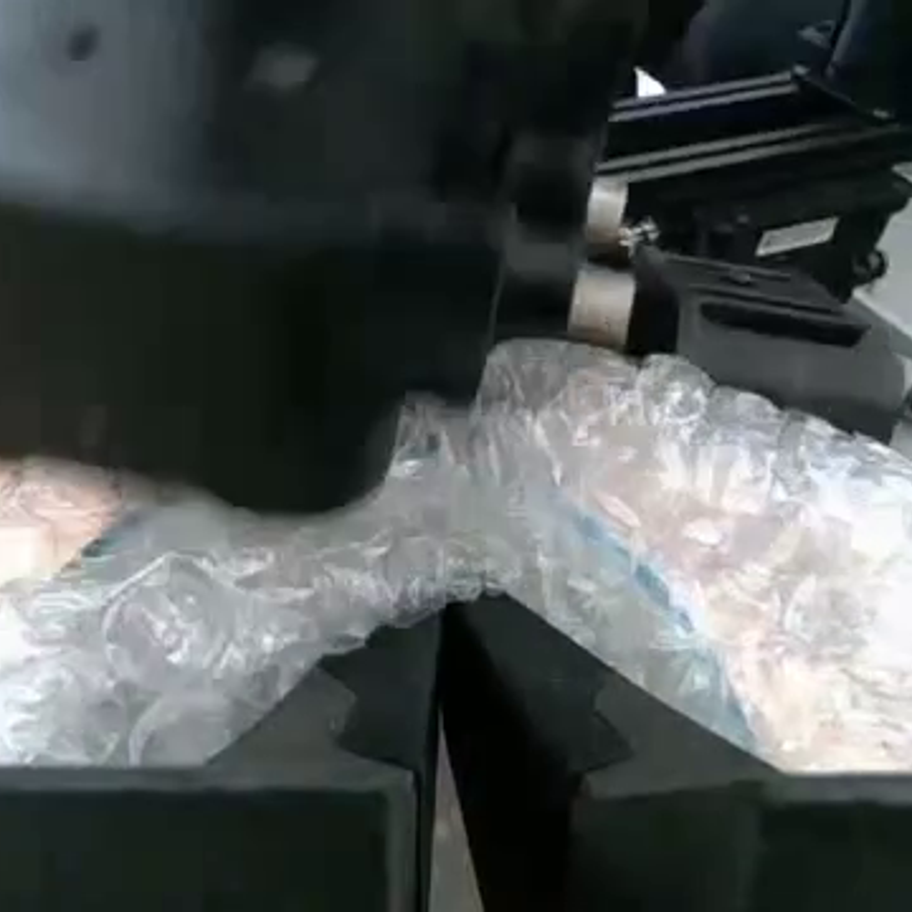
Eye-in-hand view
Relative move from jaws to the bubble wrap @ (644, 490)? Spell it out. Answer: Thirty-four millimetres to the right, seven millimetres up, twenty-six millimetres forward.
